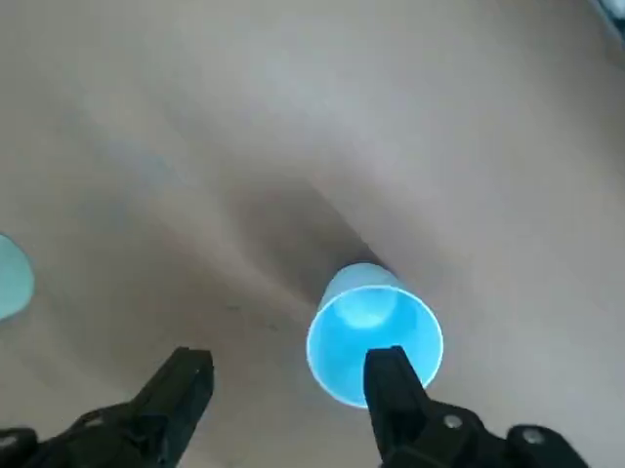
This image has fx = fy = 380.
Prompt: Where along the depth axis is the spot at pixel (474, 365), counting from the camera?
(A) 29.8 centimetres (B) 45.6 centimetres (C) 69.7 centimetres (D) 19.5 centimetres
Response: (A) 29.8 centimetres

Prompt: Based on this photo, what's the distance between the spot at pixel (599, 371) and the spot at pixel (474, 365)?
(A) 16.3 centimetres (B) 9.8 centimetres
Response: (B) 9.8 centimetres

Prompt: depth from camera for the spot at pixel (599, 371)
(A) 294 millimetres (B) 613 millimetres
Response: (A) 294 millimetres

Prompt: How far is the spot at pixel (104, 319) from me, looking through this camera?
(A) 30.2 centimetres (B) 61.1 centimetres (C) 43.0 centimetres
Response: (A) 30.2 centimetres

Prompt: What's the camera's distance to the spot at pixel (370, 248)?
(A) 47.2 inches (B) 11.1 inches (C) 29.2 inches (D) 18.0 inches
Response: (B) 11.1 inches

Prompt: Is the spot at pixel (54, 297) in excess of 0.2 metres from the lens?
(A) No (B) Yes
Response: (B) Yes

